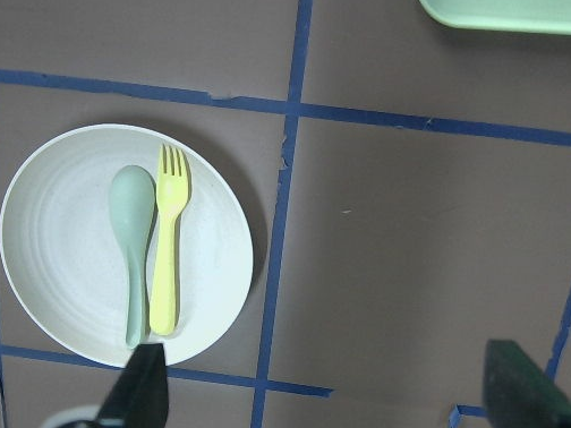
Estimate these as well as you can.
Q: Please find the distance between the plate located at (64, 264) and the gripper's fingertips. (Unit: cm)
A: 33.5 cm
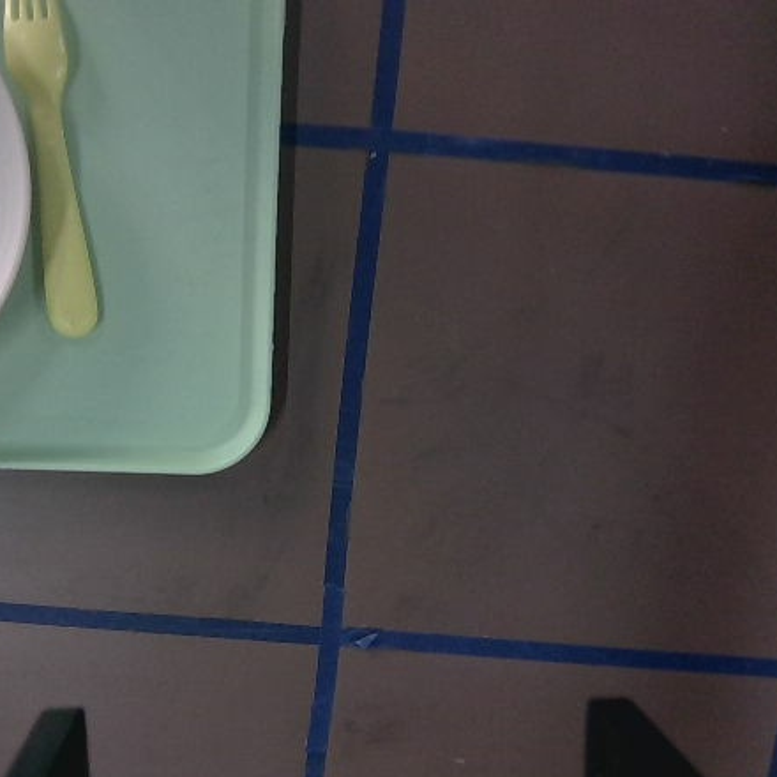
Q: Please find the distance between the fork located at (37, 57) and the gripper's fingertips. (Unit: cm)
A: 30.9 cm
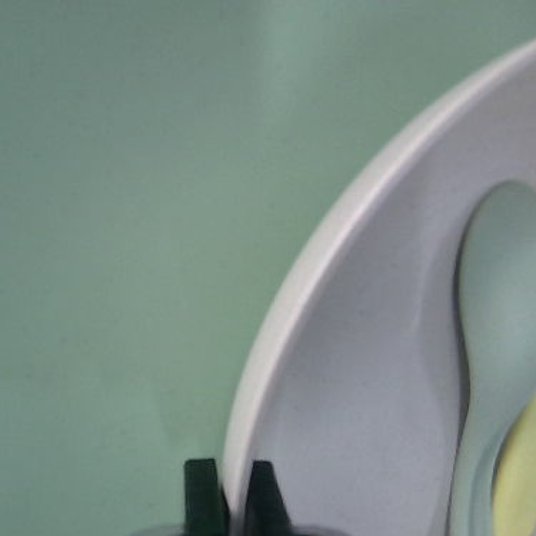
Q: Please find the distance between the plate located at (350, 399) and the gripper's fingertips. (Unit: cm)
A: 4.1 cm
